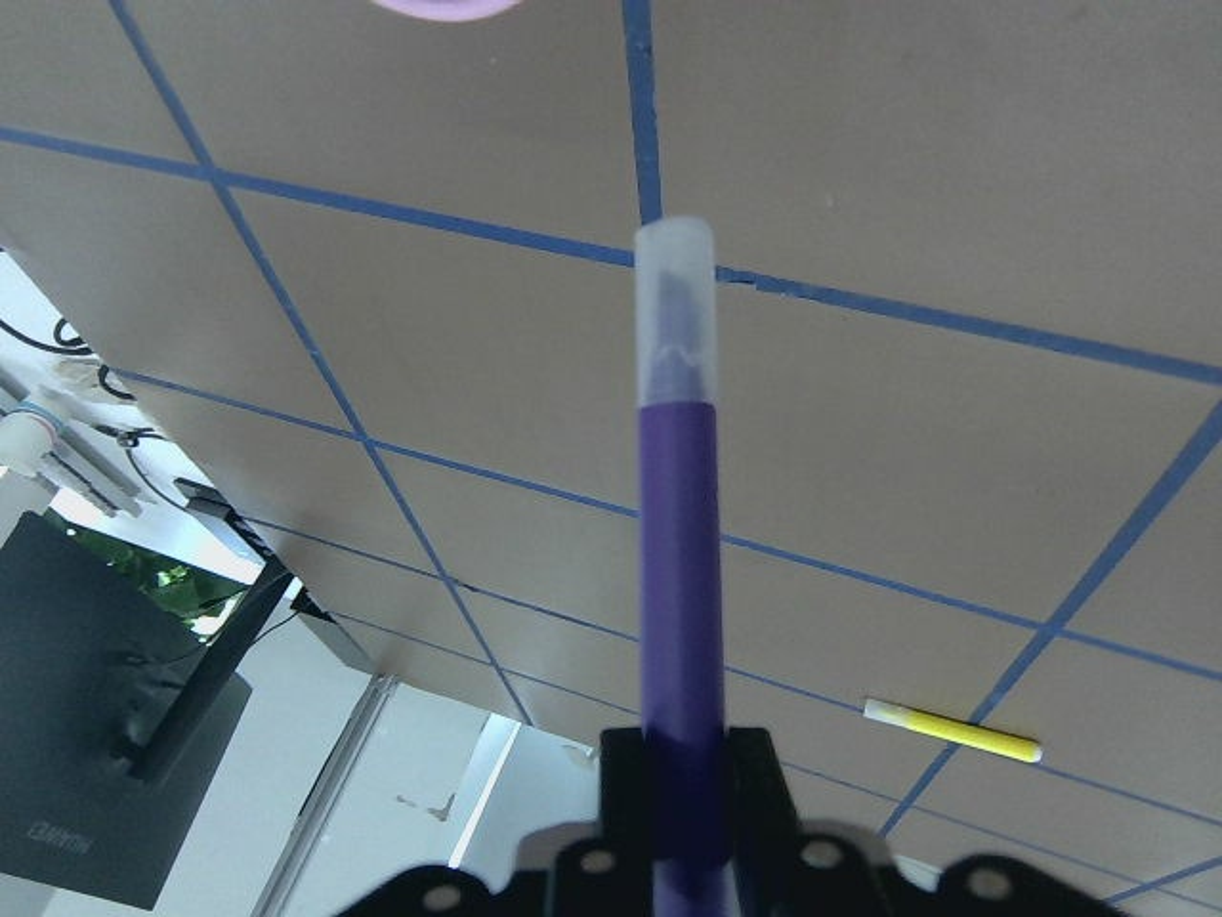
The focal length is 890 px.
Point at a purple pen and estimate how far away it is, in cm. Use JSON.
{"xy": [676, 323], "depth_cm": 17.1}
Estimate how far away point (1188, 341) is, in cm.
32.7
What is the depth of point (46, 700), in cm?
94.0
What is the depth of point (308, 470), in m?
0.745
